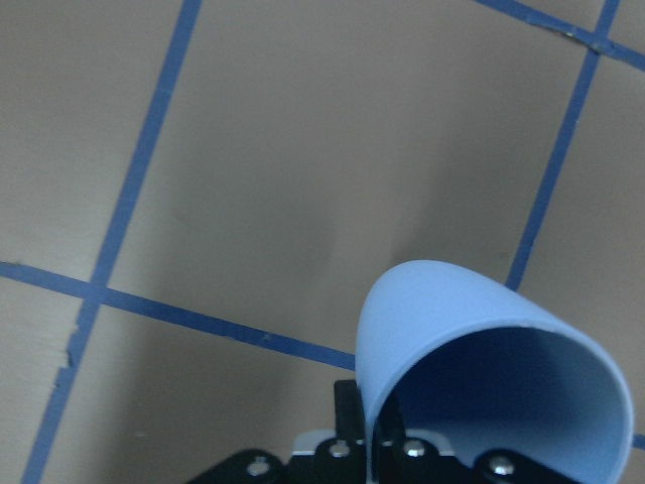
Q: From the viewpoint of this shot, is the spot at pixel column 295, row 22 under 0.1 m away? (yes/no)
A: No
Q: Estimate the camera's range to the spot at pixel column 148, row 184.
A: About 0.266 m
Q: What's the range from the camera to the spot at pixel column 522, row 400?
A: About 0.181 m
